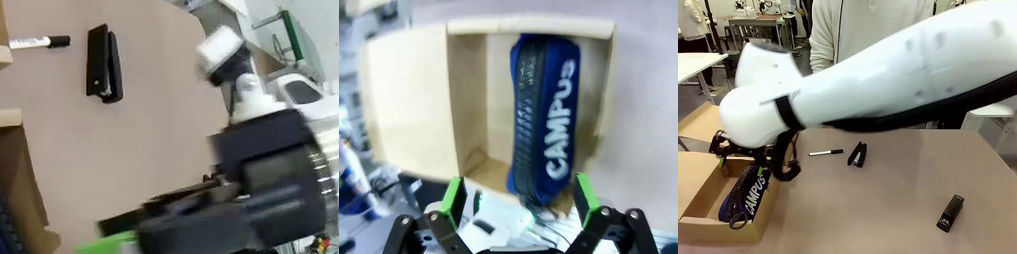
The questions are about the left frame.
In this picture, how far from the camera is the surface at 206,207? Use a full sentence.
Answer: The estimated depth of the surface at 206,207 from the camera is 28.4 cm.
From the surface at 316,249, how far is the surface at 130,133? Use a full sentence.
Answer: The Euclidean distance from the surface at 316,249 to the surface at 130,133 measures 166.1 cm.
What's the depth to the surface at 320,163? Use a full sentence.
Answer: From where the picture was taken, the surface at 320,163 is about 28.8 cm away.
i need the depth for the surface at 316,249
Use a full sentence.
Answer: From the viewpoint of this photo, the surface at 316,249 is 208.8 cm away.
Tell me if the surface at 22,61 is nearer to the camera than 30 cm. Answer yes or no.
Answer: No
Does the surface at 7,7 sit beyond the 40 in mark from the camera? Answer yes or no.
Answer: No
